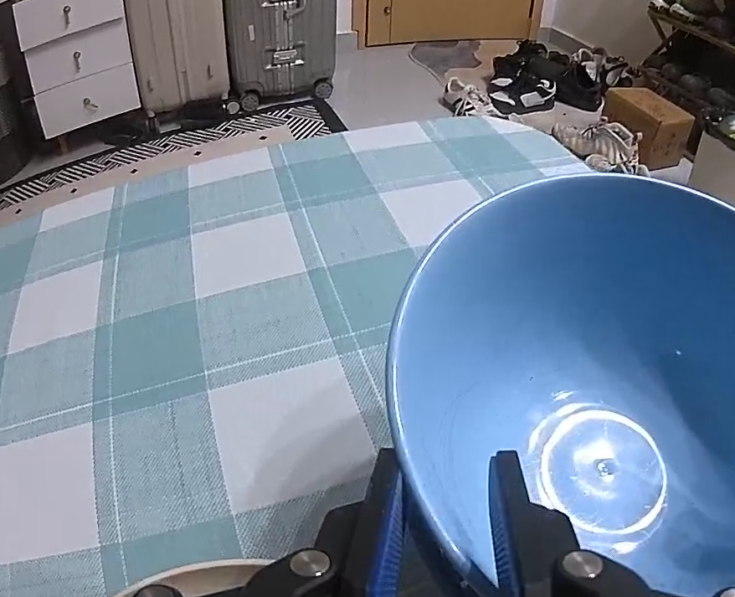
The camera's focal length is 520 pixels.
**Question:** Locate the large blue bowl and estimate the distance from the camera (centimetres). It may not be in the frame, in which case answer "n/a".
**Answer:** (615, 376), 22.2 centimetres

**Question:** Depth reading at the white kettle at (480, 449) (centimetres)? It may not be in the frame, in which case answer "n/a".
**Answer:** n/a

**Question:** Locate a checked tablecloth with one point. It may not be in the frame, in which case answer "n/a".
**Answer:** (113, 342)

